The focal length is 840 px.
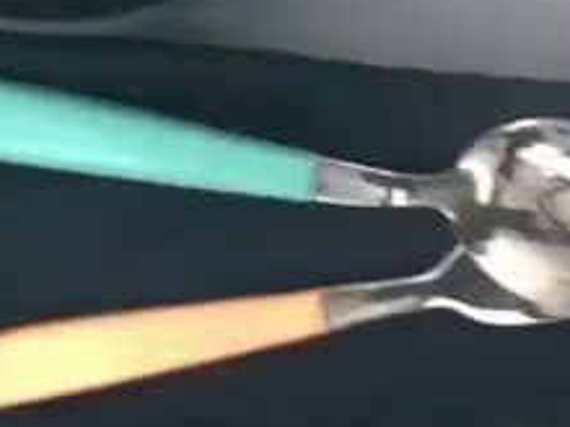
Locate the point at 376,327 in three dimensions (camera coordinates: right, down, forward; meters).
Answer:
(0.021, 0.026, 0.187)

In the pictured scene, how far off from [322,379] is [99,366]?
5.7 centimetres

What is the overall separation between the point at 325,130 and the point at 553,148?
1.95 inches

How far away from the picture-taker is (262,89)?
19.4cm

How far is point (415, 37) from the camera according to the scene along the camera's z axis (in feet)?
0.60

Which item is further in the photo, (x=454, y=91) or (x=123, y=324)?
(x=123, y=324)

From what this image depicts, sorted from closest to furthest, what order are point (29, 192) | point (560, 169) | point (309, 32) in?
point (560, 169) < point (309, 32) < point (29, 192)

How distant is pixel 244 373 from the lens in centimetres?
20.0

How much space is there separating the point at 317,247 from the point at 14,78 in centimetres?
8.7

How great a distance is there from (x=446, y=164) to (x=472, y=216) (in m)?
0.01

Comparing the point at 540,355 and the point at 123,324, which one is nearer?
the point at 540,355

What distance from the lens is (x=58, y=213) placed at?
0.21 m

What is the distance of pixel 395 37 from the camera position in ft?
0.61

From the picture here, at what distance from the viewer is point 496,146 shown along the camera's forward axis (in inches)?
6.88

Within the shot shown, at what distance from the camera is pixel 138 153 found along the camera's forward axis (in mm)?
199

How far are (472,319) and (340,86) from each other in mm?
59

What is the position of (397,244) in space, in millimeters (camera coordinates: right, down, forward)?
(25, 7, 183)

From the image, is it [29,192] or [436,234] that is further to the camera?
[29,192]

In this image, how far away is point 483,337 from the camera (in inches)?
7.05

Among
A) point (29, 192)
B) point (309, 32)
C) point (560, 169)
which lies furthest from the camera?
point (29, 192)

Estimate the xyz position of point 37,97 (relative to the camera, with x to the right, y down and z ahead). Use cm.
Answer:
(-5.8, -2.7, 20.9)

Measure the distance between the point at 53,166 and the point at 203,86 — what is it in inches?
1.69

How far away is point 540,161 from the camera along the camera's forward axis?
0.560ft
